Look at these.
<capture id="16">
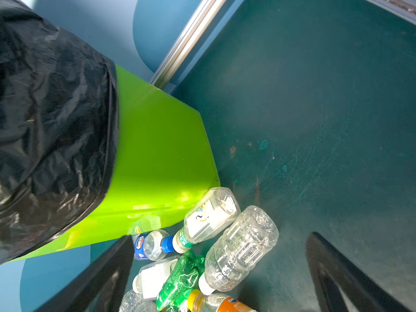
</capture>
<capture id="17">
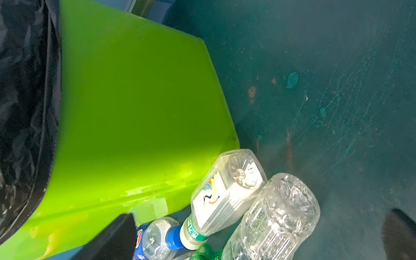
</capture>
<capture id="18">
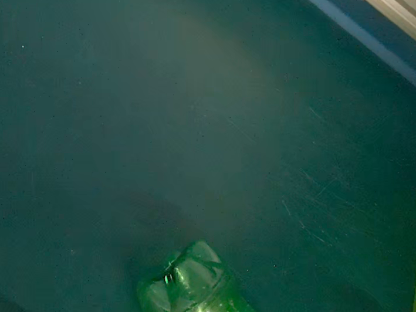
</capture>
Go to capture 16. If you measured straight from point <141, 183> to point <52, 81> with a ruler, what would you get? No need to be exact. 14 centimeters
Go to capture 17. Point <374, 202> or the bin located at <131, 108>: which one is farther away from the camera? the bin located at <131, 108>
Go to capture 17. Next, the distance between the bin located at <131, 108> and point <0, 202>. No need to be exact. 12 centimeters
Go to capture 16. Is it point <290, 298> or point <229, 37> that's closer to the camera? point <290, 298>
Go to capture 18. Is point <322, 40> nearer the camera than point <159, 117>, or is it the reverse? point <159, 117>
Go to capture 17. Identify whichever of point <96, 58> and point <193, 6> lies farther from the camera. point <193, 6>
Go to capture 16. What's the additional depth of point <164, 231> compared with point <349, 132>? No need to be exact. 21 centimeters
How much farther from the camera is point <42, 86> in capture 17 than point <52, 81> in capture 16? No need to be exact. 5 centimeters
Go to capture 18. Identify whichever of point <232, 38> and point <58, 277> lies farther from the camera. point <232, 38>
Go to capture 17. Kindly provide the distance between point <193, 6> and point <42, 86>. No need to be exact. 30 centimeters
